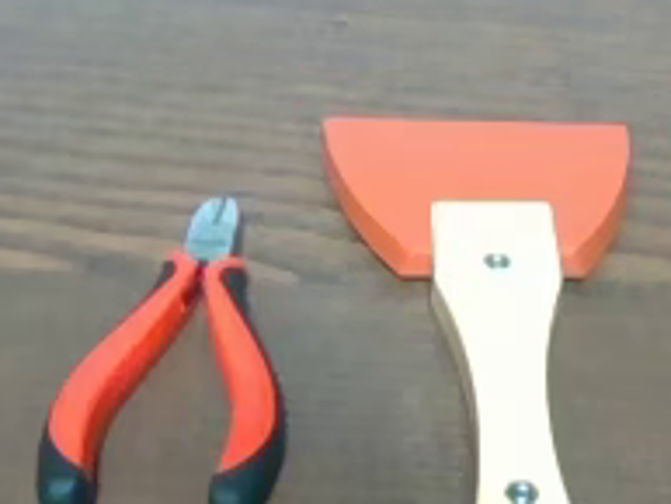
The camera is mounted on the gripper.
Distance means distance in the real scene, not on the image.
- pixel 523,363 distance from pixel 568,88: 148 mm.
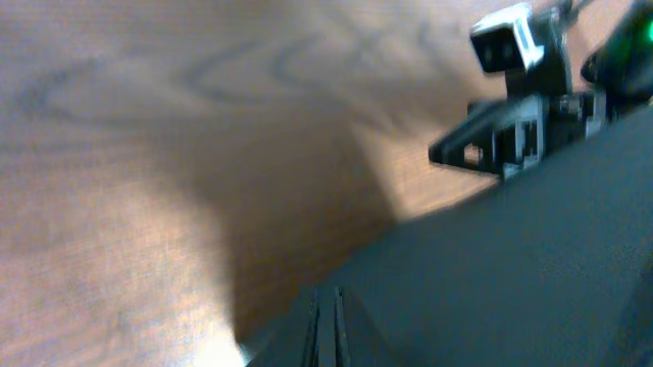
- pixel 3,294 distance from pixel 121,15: 236 mm.
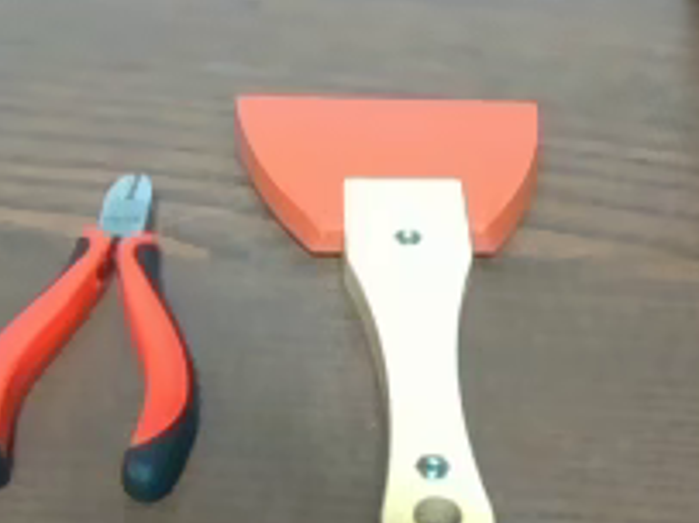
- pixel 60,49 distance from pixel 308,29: 85 mm.
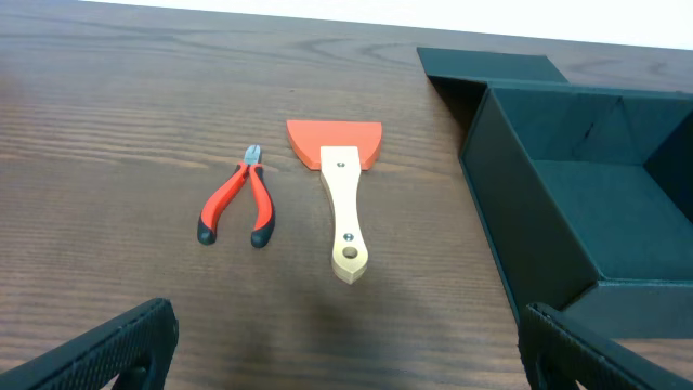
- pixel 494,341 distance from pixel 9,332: 294 mm.
